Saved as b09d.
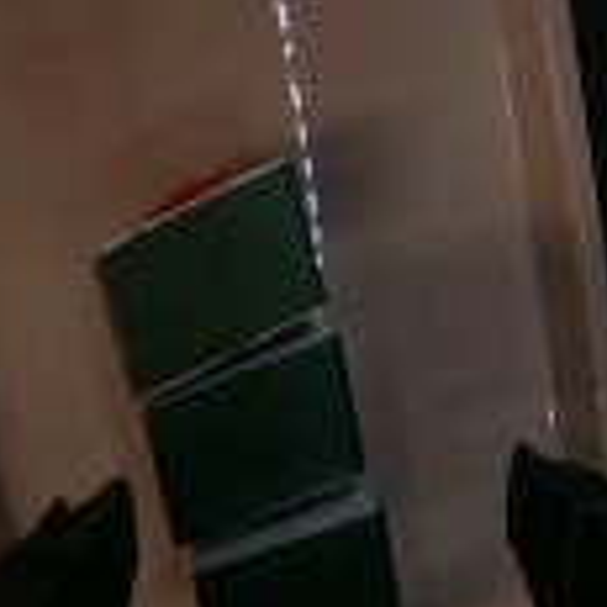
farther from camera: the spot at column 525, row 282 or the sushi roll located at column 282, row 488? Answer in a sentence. For the spot at column 525, row 282 versus the sushi roll located at column 282, row 488, the deeper object is the spot at column 525, row 282.
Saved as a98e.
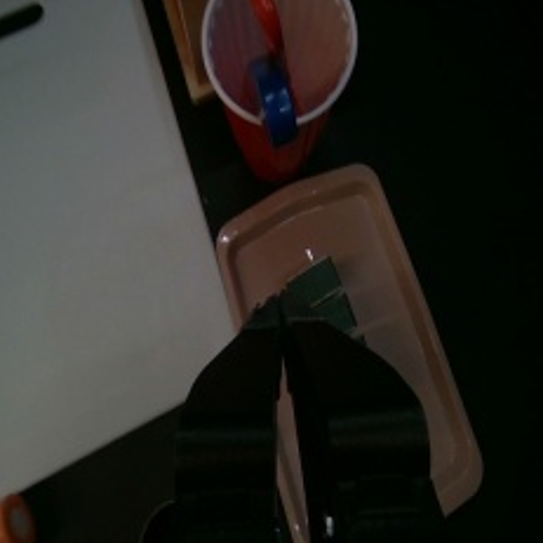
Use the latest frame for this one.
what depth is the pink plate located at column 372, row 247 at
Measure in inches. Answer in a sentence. The pink plate located at column 372, row 247 is at a depth of 12.0 inches.
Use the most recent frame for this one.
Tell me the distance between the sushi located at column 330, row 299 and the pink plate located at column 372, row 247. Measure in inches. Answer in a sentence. In the real scene, the sushi located at column 330, row 299 and the pink plate located at column 372, row 247 are separated by 2.4 inches, point to point.
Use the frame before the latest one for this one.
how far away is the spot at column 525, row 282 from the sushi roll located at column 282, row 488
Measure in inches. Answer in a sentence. A string stretched from the sushi roll located at column 282, row 488 to the spot at column 525, row 282 would measure 2.9 inches.
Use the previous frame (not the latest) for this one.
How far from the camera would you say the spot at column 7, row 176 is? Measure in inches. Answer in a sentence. Measured from the camera, the spot at column 7, row 176 is 6.8 inches away.
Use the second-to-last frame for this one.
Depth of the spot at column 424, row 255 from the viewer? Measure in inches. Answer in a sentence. The distance from the camera to the spot at column 424, row 255 is 7.5 inches.
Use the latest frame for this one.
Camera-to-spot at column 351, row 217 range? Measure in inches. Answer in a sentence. In camera coordinates, the spot at column 351, row 217 has a depth of 12.2 inches.
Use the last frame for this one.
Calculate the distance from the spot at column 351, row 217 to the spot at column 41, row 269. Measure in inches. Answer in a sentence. The 3D distance between the spot at column 351, row 217 and the spot at column 41, row 269 comes to 10.2 inches.
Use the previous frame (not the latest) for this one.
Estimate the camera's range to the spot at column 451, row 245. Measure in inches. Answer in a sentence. The estimated depth of the spot at column 451, row 245 from the camera is 7.5 inches.
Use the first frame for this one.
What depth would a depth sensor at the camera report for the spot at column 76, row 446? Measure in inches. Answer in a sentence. The distance between the lens and the spot at column 76, row 446 is 7.1 inches.
